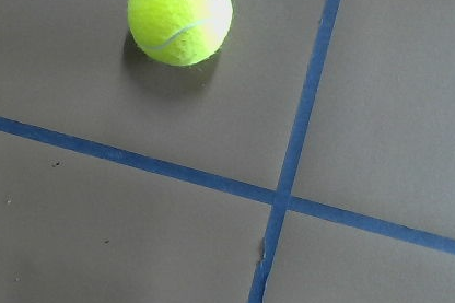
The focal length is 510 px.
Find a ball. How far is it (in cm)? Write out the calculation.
Location: (179, 4)
Endpoints: (127, 11), (232, 11)
Size in pixels = 232 - 127 = 105 px
Actual size ≈ 6.6 cm
Depth = focal length · actual size / size in pixels = 510 · 6.6 / 105 = 32.1 cm
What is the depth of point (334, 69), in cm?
36.1
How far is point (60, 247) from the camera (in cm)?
35.4
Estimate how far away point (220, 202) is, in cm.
35.5
